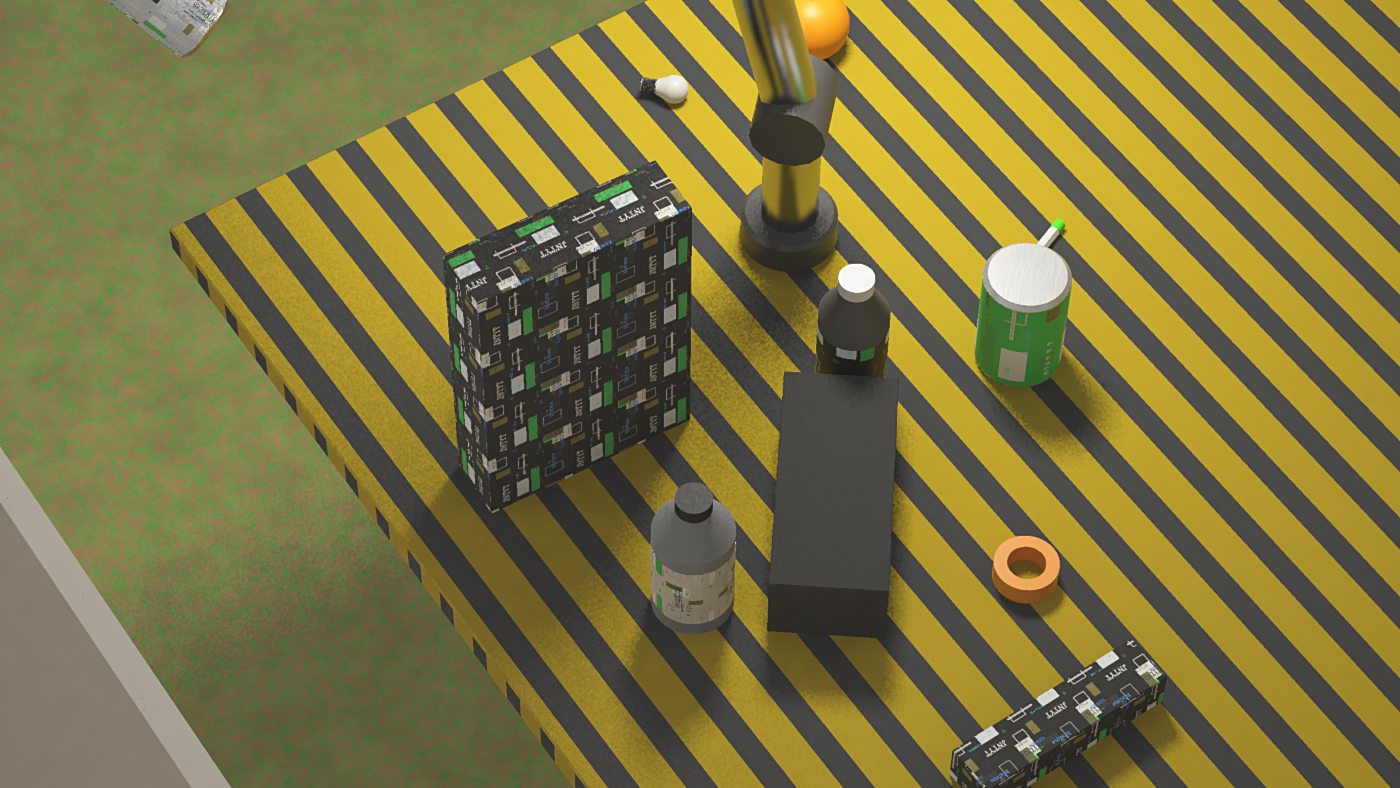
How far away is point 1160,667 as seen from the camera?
2876 mm

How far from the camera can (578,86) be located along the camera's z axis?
3.25 metres

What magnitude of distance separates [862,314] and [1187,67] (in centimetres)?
50.7

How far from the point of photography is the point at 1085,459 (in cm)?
299.9

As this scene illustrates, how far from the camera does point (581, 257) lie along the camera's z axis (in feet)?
9.08

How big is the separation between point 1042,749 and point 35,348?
1.67 metres

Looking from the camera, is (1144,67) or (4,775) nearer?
(4,775)

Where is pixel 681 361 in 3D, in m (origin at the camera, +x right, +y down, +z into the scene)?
(-0.015, -0.027, 2.948)

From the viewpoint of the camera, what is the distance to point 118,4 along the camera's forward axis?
9.885ft

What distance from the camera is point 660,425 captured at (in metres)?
3.00

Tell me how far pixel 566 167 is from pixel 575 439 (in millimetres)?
338

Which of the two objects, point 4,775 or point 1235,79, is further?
point 1235,79

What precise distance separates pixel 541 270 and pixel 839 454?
0.32 metres

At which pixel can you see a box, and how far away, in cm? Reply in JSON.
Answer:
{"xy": [1061, 722], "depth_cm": 280.2}

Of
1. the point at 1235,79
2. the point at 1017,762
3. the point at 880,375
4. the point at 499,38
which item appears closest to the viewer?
the point at 1017,762

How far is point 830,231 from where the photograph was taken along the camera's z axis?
3103 millimetres

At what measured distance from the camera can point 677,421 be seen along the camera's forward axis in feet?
9.88

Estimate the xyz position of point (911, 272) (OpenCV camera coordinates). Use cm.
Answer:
(18.3, -10.5, 311.9)
